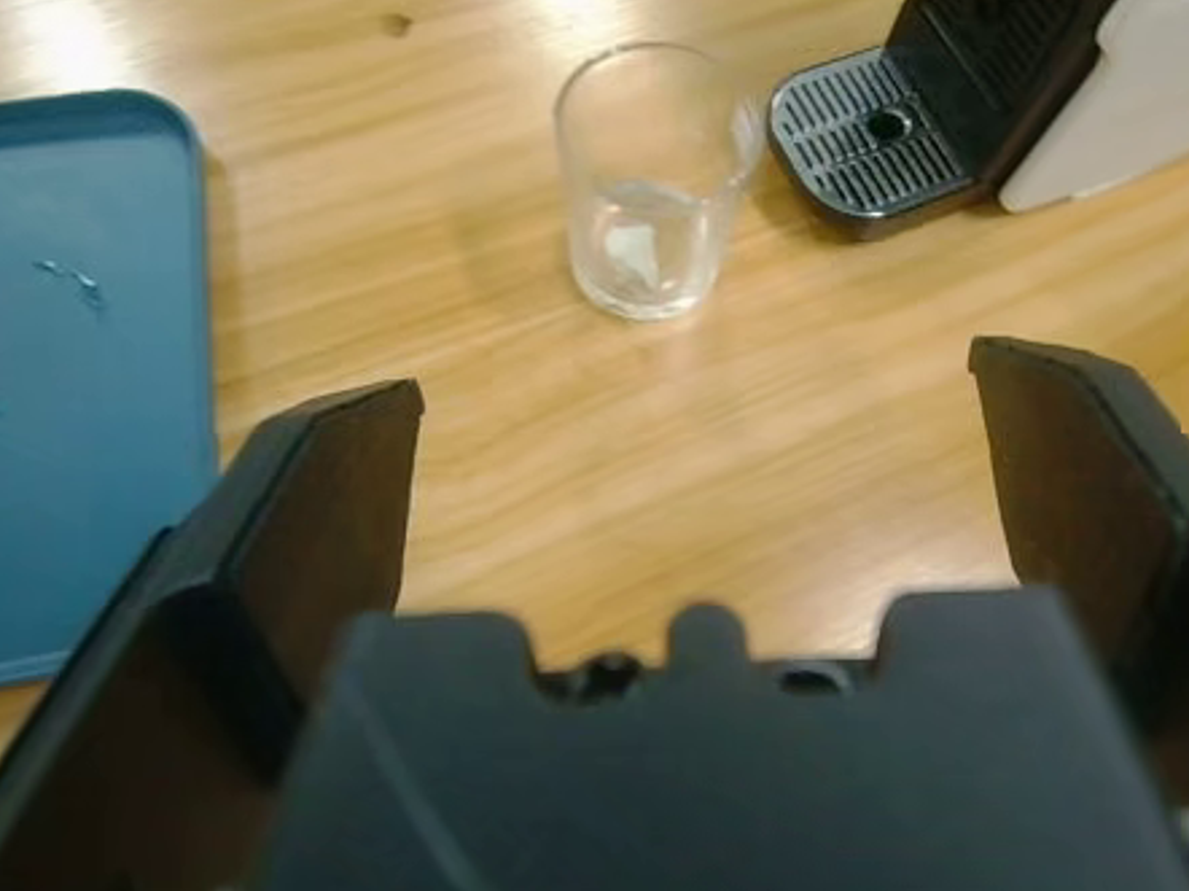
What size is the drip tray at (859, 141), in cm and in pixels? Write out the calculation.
Actual span ~ 8.5 cm
Edge pixels: (810, 67), (907, 216)
Span in the image = sqrt((907 - 810)**2 + (216 - 67)**2) = 178 px
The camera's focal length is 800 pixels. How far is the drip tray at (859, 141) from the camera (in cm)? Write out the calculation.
Depth = focal length * actual span / span in the image = 800 * 8.5 / 178 = 38.2 cm
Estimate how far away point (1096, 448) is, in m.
0.090
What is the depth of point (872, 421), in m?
0.339
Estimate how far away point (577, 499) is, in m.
0.312
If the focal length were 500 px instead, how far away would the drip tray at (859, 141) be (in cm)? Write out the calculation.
Depth = focal length * actual span / span in the image = 500 * 8.5 / 178 = 23.9 cm
